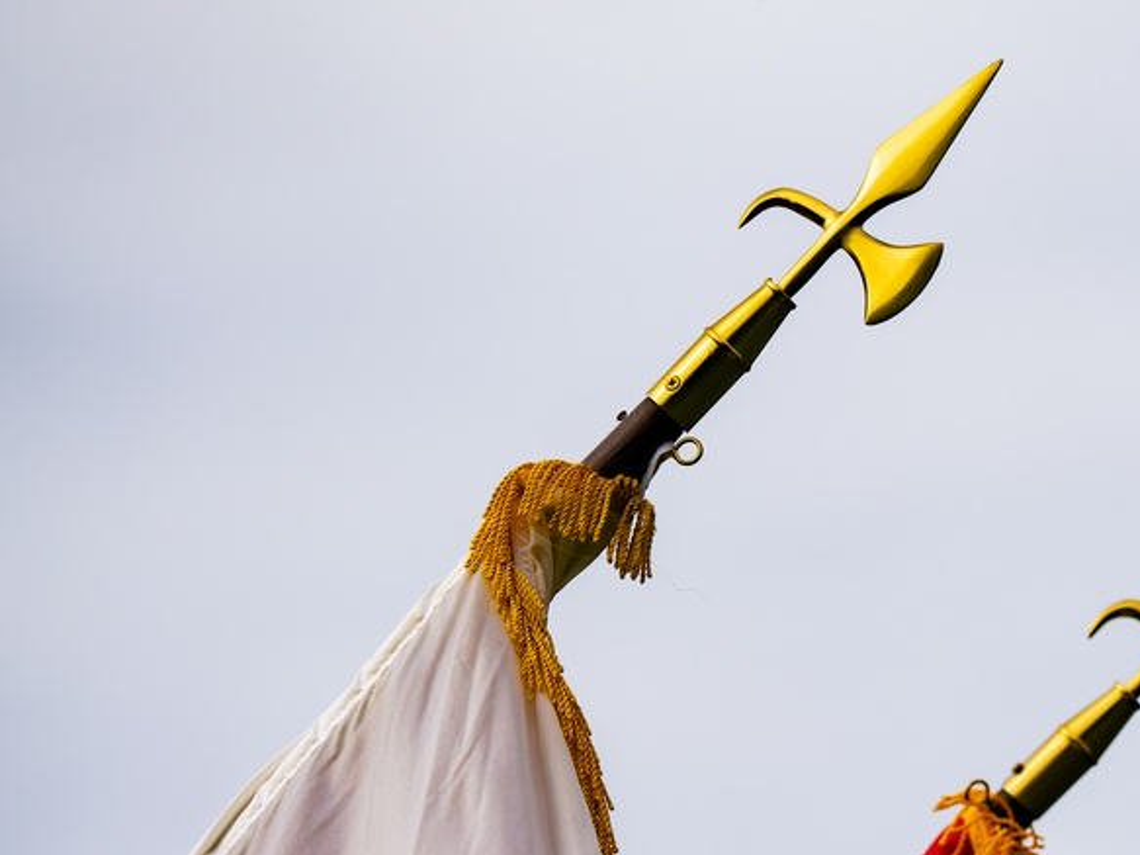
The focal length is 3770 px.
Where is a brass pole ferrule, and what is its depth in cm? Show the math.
Pixel: (720, 357)
Endpoints: (669, 413), (783, 290)
Apparent size = √((783 − 669)² + (413 − 290)²) = 168 px
Actual size ≈ 7.4 cm
Depth = focal length × actual size / apparent size = 3770 × 7.4 / 168 = 166.1 cm
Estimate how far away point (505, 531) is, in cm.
162.3
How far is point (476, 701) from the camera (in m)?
1.59
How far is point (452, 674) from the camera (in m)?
1.60
